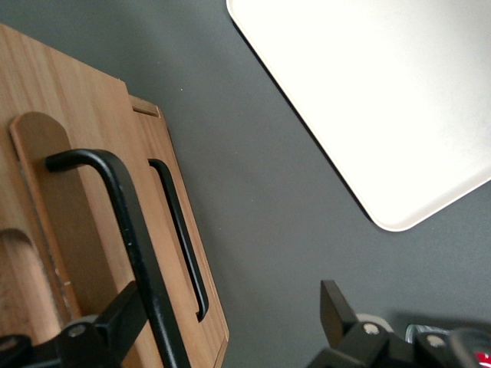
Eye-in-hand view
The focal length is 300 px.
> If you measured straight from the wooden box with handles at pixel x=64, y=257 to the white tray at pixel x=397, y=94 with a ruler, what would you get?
37.9 cm.
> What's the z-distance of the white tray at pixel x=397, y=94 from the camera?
36.1 cm.
